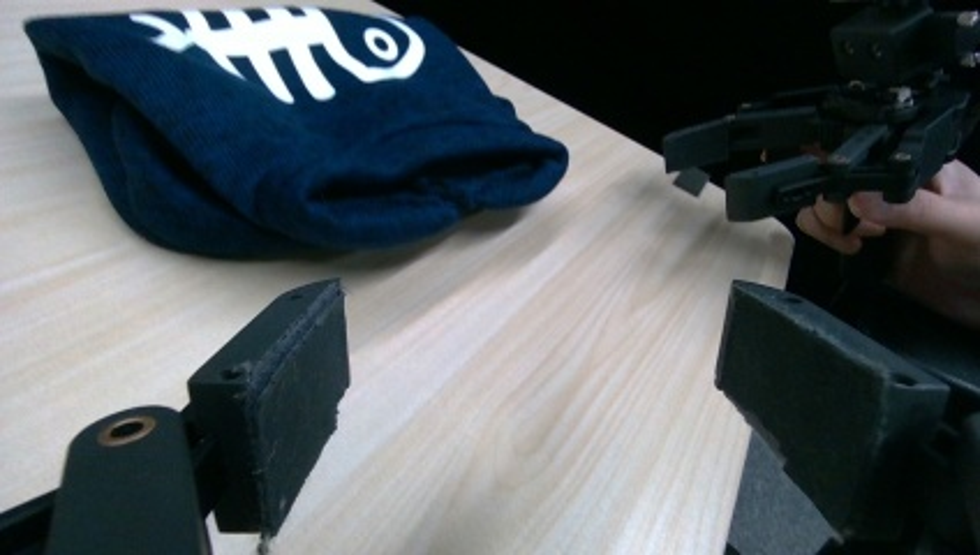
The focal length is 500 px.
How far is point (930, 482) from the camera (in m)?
0.062
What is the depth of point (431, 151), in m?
0.207
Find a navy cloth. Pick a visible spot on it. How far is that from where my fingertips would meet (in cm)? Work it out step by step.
Where the fingertips would meet: pixel (532, 311), depth ≈ 11.4 cm
Navy cloth: pixel (290, 130), depth ≈ 19.8 cm
Forward = object depth - fingertip depth = 19.8 - 11.4 = 8.4 cm
Right of the fingertips ≈ -8.9 cm
Down from the fingertips ≈ -6.6 cm
Straight-line distance = √(forward² + right² + down²) = √(8.4² + (-8.9)² + (-6.6)²) = 13.9 cm
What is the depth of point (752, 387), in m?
0.087
